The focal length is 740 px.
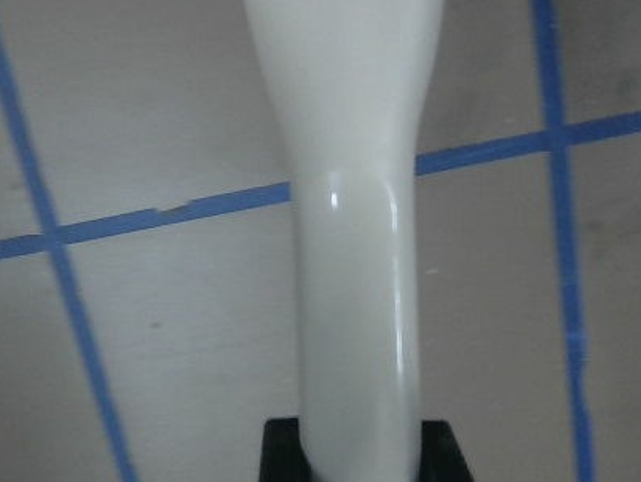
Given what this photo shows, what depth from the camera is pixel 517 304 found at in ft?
1.219

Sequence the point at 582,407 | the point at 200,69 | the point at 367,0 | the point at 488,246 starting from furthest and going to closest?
the point at 582,407 > the point at 488,246 > the point at 200,69 > the point at 367,0

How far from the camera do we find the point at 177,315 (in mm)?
376

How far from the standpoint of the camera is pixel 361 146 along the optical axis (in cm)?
12.4

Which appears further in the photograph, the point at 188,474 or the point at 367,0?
the point at 188,474

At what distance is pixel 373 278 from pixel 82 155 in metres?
0.253

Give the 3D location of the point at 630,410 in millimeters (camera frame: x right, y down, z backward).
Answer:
(161, 88, -394)

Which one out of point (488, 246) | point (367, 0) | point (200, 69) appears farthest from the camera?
point (488, 246)

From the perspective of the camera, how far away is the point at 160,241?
36.1 centimetres

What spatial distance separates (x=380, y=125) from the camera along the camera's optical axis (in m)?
0.124

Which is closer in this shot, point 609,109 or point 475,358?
point 609,109

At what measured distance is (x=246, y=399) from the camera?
394 millimetres

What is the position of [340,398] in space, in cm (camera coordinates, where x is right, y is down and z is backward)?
(0.3, 2.8, -13.2)

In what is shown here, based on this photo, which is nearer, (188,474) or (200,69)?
(200,69)

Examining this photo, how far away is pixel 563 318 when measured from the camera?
0.374 metres

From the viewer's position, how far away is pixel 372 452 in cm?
13.3

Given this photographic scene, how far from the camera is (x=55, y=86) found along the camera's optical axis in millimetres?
333

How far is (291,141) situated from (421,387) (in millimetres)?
284

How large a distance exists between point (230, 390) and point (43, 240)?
0.122 metres

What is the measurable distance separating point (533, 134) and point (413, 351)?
0.232 m

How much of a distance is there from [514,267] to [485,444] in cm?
10.3

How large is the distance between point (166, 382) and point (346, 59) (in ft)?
0.990

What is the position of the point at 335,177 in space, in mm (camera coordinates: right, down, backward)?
(3, -11, -126)
